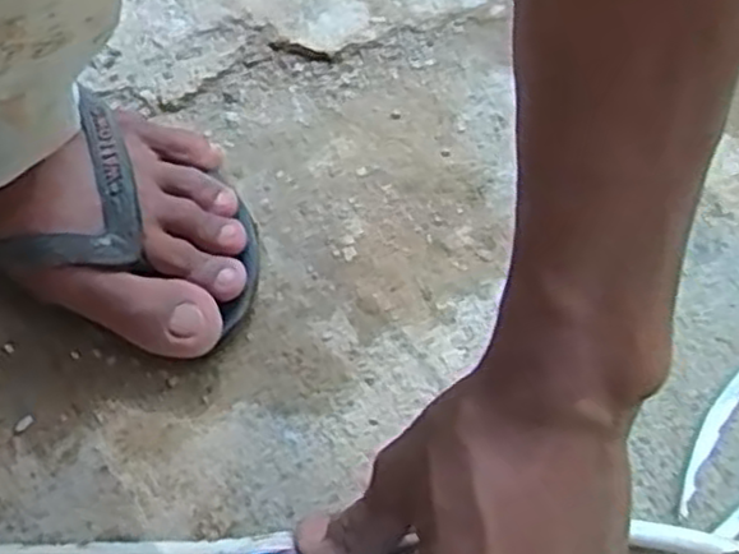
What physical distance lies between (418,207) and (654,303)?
0.188m

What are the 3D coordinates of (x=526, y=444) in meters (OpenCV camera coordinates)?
(0.052, 0.056, 0.296)

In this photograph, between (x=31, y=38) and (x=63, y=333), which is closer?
(x=31, y=38)

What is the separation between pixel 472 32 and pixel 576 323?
281 mm

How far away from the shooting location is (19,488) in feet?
1.245

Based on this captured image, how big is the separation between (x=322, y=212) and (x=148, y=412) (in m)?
0.135

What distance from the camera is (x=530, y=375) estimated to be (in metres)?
0.291

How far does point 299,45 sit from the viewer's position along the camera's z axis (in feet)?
1.640

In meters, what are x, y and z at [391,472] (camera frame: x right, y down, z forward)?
(0.008, 0.072, 0.327)

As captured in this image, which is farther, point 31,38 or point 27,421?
point 27,421

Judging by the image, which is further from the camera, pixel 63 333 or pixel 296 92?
pixel 296 92

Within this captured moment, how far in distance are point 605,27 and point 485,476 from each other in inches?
5.78

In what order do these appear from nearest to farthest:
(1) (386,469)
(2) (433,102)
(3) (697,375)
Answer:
(1) (386,469) → (3) (697,375) → (2) (433,102)

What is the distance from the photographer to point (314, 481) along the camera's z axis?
0.394 meters

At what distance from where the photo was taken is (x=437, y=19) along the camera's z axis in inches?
20.41

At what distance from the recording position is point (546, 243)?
0.925ft

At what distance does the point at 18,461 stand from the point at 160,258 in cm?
11.1

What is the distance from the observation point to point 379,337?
425mm

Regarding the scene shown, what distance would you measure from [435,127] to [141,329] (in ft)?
0.658

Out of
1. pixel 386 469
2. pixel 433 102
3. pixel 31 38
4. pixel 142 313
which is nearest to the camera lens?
pixel 31 38

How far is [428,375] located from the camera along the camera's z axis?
1.371ft

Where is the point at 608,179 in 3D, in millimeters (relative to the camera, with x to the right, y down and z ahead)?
(68, -28, 257)

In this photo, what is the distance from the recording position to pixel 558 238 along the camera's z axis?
0.276 meters
